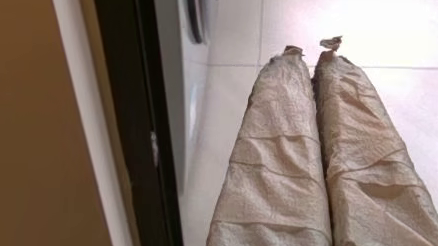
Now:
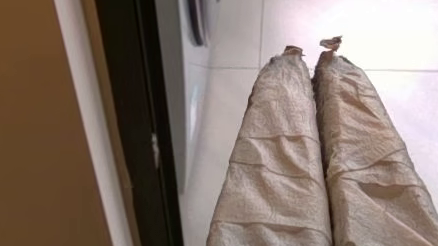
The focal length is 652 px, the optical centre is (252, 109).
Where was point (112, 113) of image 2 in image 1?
[111, 112]
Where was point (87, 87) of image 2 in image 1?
[86, 86]
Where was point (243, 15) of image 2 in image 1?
[242, 12]
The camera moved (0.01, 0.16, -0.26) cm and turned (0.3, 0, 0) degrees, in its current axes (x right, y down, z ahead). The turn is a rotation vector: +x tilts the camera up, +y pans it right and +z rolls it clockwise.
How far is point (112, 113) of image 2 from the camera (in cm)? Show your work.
Match in image 1: (111, 112)
Lens distortion: small
With the camera's turn undone = (111, 112) rotated by (-0.3, 0, 0) degrees = (111, 115)
Shift in y = 115 - 113 = 2 px, too small to triangulate
Depth by eye ~ 75.2 cm
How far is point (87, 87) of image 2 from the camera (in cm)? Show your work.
Match in image 1: (86, 86)
Lens distortion: small
With the camera's turn undone = (86, 86) rotated by (-0.3, 0, 0) degrees = (86, 89)
Shift in y = 89 - 87 = 2 px, too small to triangulate
Depth by eye ~ 66.5 cm
